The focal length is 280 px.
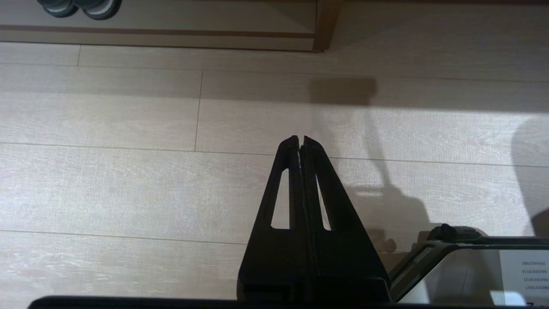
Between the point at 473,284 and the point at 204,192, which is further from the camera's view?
the point at 204,192

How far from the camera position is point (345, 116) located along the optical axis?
63.8 cm

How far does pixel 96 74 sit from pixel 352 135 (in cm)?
62.6

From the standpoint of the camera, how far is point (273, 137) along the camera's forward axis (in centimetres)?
63.6

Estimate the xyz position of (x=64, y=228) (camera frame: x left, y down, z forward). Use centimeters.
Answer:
(47.3, 16.1, 61.9)

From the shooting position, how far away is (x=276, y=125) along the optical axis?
640mm

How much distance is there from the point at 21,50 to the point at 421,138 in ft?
3.216

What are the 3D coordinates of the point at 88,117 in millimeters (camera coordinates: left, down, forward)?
(442, -92, 654)

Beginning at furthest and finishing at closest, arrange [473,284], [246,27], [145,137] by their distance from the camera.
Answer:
[145,137], [246,27], [473,284]

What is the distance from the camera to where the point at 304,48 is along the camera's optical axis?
645mm

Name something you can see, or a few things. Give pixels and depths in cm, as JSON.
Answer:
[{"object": "pale floor", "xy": [128, 180], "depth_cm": 63.1}]

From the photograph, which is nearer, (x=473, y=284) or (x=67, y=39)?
(x=473, y=284)

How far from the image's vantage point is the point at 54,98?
663 mm

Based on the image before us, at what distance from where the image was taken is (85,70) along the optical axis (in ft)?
2.197

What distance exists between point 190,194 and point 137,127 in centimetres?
20.3

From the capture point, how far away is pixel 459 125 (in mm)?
626

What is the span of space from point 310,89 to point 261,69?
0.125m

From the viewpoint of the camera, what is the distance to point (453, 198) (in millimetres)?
605
